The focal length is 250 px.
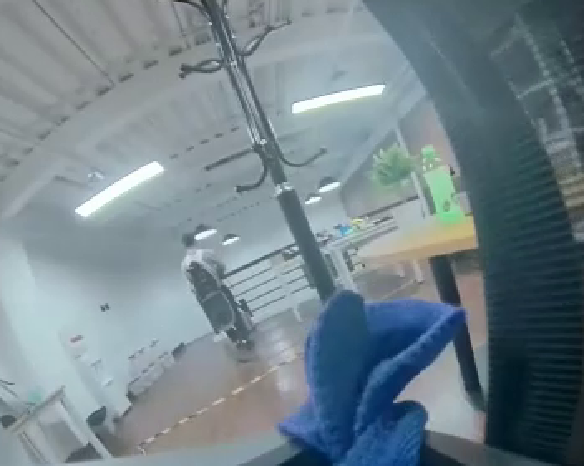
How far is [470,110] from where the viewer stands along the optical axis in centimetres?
12.0

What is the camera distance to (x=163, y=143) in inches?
141.68

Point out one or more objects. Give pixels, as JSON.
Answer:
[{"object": "cloth", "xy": [367, 428]}]

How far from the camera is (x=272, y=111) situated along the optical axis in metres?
3.961

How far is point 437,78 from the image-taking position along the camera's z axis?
0.138m

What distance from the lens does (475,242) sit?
15.13 inches

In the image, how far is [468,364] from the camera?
29.12 inches

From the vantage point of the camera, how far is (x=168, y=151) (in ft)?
12.672

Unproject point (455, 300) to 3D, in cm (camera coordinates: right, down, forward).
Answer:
(57.9, 22.3, 74.4)

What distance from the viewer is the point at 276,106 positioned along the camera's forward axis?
12.656ft
